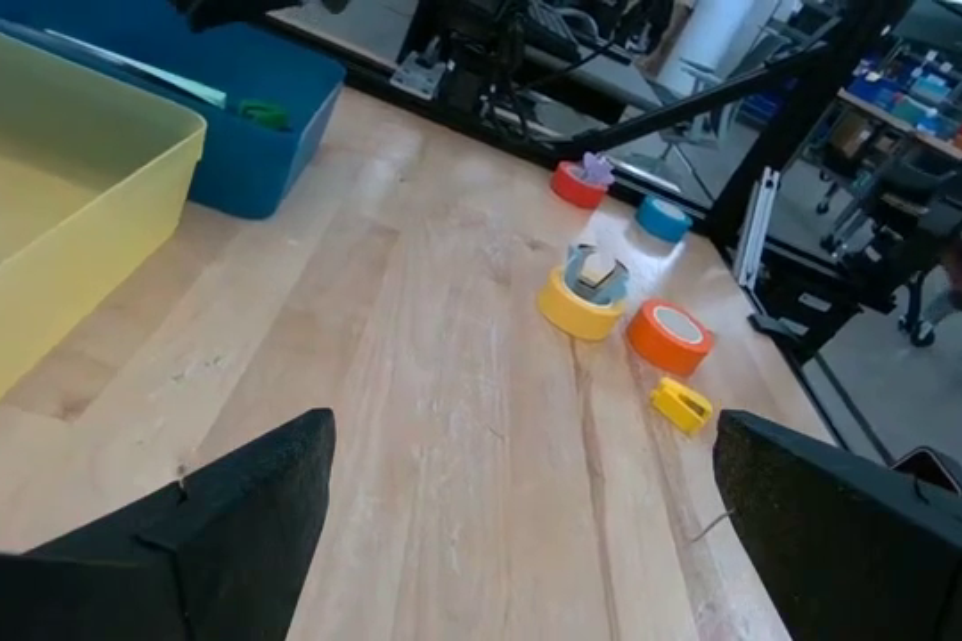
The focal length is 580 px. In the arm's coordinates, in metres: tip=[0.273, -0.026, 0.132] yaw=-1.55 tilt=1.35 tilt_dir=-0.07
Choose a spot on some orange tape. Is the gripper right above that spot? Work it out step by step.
Orange tape: pixel (668, 337)
Going straight down, the gripper lands: below the image
Gap right in the image ≈ 0.191 m
Gap up in the image ≈ 0.270 m
Image right, in the arm's axes = (cos(yaw), sin(yaw)) = (cos(-1.55), sin(-1.55)) = (0.021, -1.000)
Image up, in the arm's axes = (-sin(yaw), cos(yaw)) = (1.000, 0.021)
Move = gap right × image right + gap up × image up = 0.191 × (0.021, -1.000) + 0.270 × (1.000, 0.021) = (0.274, -0.185) m
Goal = tip + move = (0.273, -0.026) + (0.274, -0.185) = (0.547, -0.211) m
Distance to move = √(0.274² + (-0.185)²) = 0.331 m
Lined up (within 0.02 m)? 0.331 ≥ 0.02, so no
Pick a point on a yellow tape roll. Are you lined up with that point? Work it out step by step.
Yellow tape roll: pixel (581, 319)
Going straight down, the gripper lands: below the image
Gap right in the image ≈ 0.123 m
Gap up in the image ≈ 0.268 m
Image right, in the arm's axes = (cos(yaw), sin(yaw)) = (cos(-1.55), sin(-1.55)) = (0.021, -1.000)
Image up, in the arm's axes = (-sin(yaw), cos(yaw)) = (1.000, 0.021)
Move = gap right × image right + gap up × image up = 0.123 × (0.021, -1.000) + 0.268 × (1.000, 0.021) = (0.271, -0.117) m
Goal = tip + move = (0.273, -0.026) + (0.271, -0.117) = (0.544, -0.143) m
Distance to move = √(0.271² + (-0.117)²) = 0.295 m
Lined up (within 0.02 m)? 0.295 ≥ 0.02, so no
